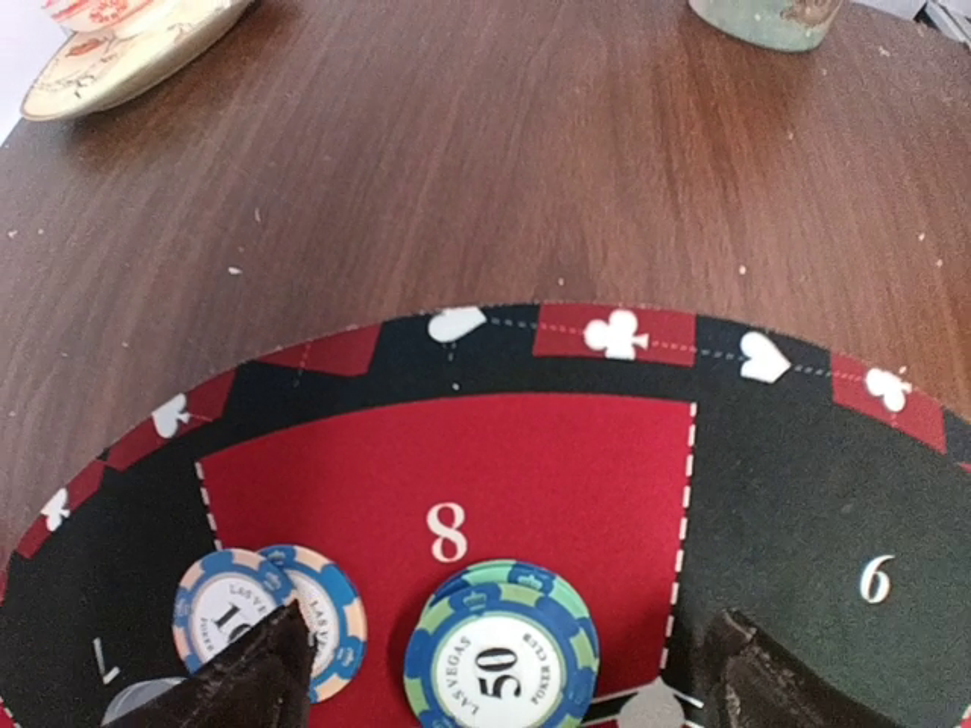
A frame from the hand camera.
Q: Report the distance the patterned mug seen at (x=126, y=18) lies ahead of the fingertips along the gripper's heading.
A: About 8.8 in, forward only.
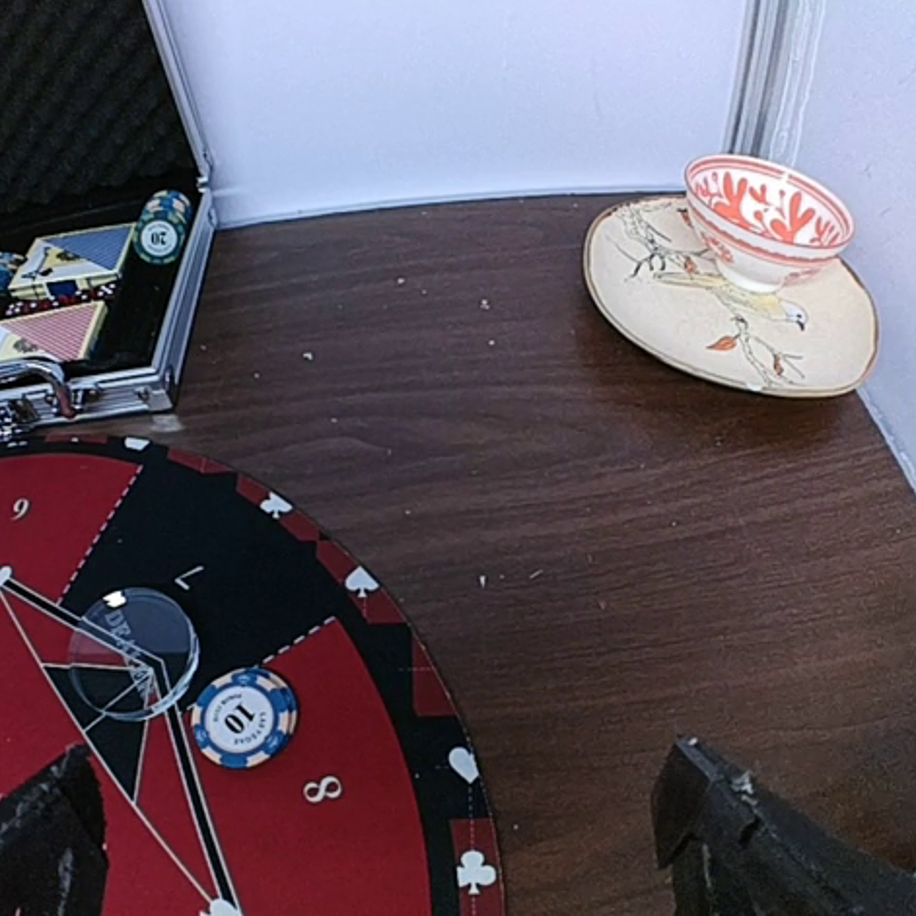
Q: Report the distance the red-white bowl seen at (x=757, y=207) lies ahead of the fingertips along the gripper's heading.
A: About 13.9 in, forward only.
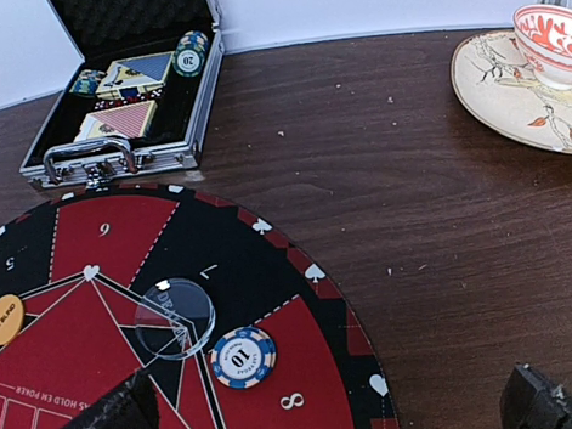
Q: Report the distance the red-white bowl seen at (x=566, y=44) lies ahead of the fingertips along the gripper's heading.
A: About 13.9 in, forward only.
